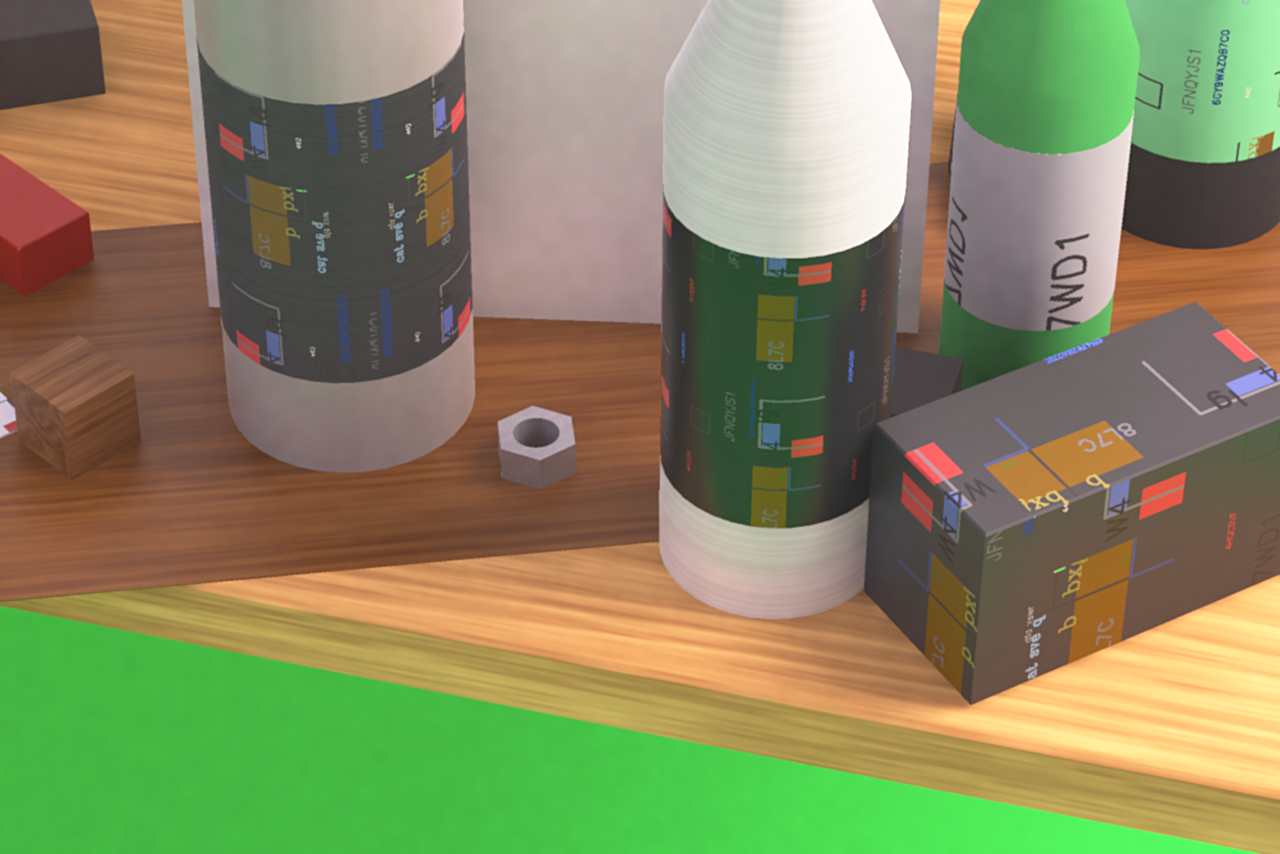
Please compute the straight-line distance between the box at column 1076, row 501 and the spot at pixel column 1133, row 756. 9 cm
Depth of the block at column 75, row 407 from the viewer? 125 cm
what's the real distance the nut at column 536, row 447 to the spot at pixel column 848, row 199 21 cm
If you measured straight from the spot at pixel column 951, row 68 to the block at column 75, row 407 with a ruler, what would you get? 41 cm
How far from the camera would you say the nut at column 536, row 447 is? 128 cm
What's the depth to the box at column 1076, row 501? 115 cm
